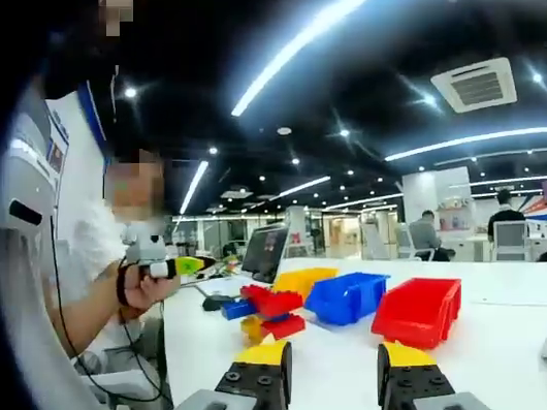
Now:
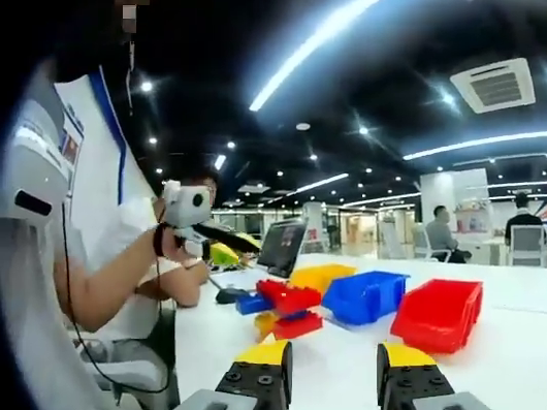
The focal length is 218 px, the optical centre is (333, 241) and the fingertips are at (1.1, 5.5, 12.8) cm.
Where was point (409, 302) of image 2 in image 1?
[388, 301]
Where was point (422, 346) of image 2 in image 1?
[410, 344]
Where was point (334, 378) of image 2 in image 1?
[319, 377]
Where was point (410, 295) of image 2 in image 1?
[389, 295]
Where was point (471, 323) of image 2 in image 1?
[450, 319]
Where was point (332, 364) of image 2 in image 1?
[318, 364]
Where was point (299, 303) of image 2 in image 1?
[282, 306]
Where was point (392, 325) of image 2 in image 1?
[372, 324]
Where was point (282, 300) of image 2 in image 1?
[265, 304]
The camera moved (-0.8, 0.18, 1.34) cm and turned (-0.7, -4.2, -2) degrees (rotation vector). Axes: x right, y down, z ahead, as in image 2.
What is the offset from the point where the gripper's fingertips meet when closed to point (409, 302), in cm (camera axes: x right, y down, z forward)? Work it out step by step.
In image 1: (388, 301)
Lens distortion: small
Corrected for the turn = (388, 301) rotated by (0.7, 4.2, 2) degrees = (403, 302)
Parallax in x = 403 - 409 = -6 px, too small to triangulate
Estimated depth ≈ 32.9 cm
Right of the camera ≈ 12.2 cm
Down from the camera ≈ 9.8 cm
Offset = (right, down, depth) - fingertips = (12.2, 9.8, 32.9) - (1.1, 5.5, 12.8) = (11.1, 4.3, 20.1) cm
Between the fingers? no
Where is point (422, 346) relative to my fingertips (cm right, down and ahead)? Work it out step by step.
In image 1: (410, 344)
Lens distortion: too large to triangulate
Estimated depth ≈ 27.8 cm
Right of the camera ≈ 13.2 cm
Down from the camera ≈ 15.6 cm
Offset = (right, down, depth) - fingertips = (13.2, 15.6, 27.8) - (1.1, 5.5, 12.8) = (12.1, 10.1, 15.0) cm
Between the fingers? no
